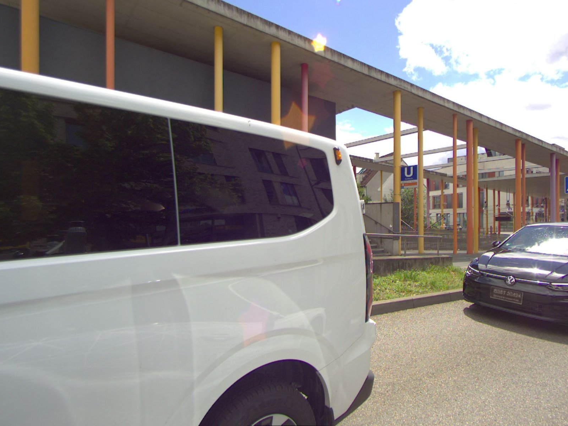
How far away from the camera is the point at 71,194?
1.22 metres

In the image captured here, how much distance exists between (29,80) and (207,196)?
2.39ft

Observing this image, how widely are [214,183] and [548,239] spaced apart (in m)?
7.70

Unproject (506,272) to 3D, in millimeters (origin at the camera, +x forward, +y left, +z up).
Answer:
(4958, -3186, -819)

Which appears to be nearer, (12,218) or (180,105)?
(12,218)

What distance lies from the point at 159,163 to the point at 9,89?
0.53 metres

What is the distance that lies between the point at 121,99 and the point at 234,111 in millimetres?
471

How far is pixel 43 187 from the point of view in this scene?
1.17 metres

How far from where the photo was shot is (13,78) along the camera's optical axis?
40.7 inches

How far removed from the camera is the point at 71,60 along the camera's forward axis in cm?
129

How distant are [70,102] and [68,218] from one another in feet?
1.33

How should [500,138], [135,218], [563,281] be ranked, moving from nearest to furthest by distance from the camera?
[135,218], [563,281], [500,138]

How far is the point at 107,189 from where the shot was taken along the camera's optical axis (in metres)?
1.33

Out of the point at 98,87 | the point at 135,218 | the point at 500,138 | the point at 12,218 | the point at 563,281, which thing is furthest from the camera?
the point at 500,138

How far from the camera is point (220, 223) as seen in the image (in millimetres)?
1659

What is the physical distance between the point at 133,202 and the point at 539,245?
25.7 ft

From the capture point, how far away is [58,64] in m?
1.24

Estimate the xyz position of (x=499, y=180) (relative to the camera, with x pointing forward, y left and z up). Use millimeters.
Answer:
(39993, -24848, 3662)

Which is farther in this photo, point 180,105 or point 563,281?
point 563,281

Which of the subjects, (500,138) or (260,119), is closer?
(260,119)

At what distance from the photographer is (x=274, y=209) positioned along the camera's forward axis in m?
1.74

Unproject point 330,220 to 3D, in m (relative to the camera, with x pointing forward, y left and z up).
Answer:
(1.89, -0.25, -0.04)

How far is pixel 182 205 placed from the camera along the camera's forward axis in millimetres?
1446
